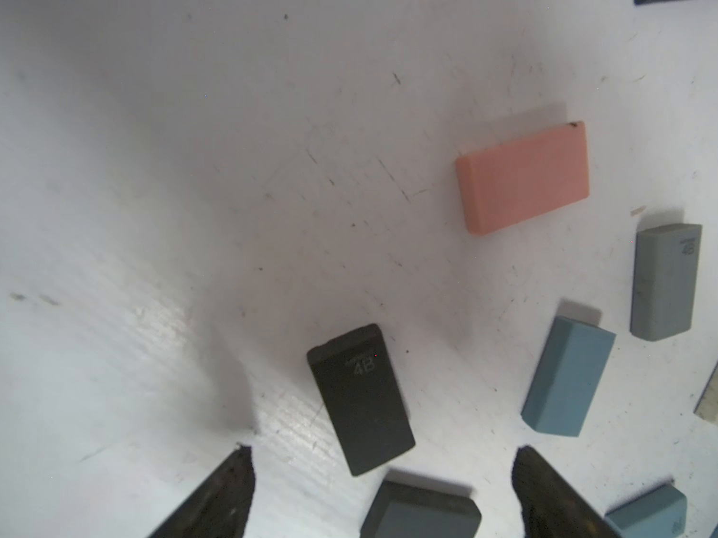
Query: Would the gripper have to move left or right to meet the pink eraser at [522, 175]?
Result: right
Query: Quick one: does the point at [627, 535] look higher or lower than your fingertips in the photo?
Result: lower
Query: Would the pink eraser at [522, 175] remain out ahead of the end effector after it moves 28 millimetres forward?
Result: yep
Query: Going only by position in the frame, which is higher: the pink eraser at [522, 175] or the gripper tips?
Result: the pink eraser at [522, 175]
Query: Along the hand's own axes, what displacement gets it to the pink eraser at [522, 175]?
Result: right: 47 millimetres, then up: 69 millimetres, then forward: 46 millimetres
